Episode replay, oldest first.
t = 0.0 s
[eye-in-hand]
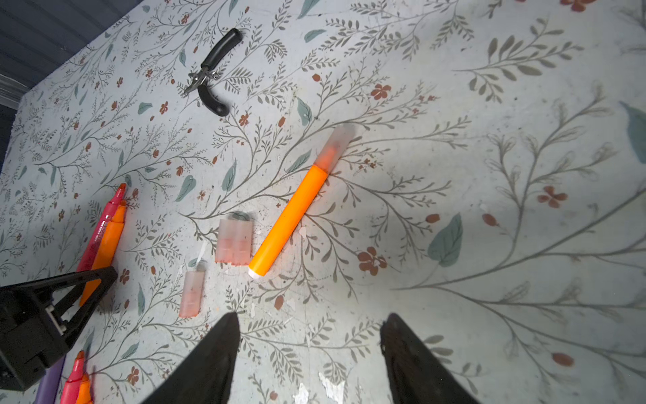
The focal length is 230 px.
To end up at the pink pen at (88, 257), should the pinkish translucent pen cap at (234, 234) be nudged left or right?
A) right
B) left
B
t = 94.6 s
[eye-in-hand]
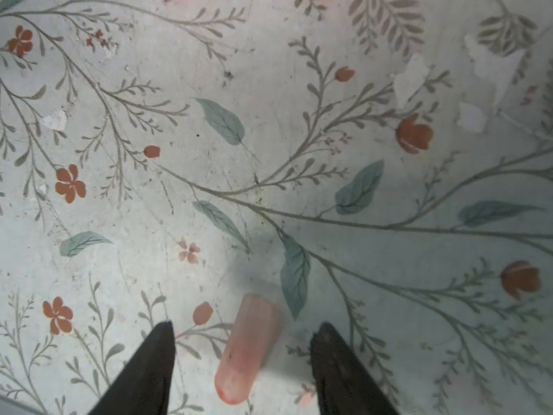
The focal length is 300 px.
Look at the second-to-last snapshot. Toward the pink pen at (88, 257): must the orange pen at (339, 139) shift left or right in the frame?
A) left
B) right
A
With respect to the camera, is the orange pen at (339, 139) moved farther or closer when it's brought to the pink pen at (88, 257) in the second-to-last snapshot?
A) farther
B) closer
A
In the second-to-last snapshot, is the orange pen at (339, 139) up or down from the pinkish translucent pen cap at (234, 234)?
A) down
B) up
B
